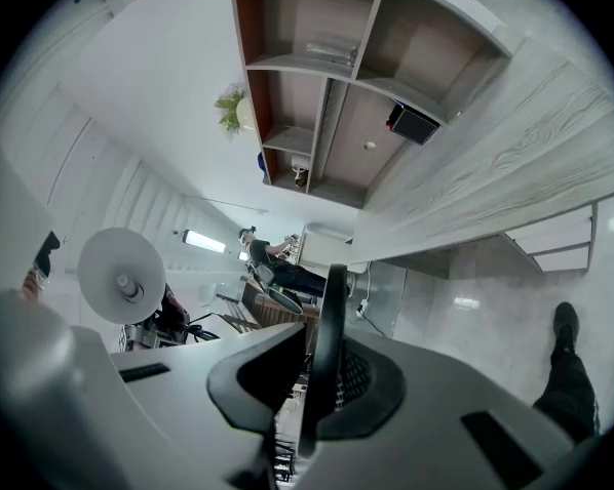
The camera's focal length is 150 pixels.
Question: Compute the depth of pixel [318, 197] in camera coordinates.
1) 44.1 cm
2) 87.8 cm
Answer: 2

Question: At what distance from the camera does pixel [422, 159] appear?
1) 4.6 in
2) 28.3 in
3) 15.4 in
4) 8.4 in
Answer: 3

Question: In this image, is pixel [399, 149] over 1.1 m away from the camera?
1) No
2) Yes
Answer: 1

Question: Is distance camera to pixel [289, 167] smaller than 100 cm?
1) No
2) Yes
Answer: 2

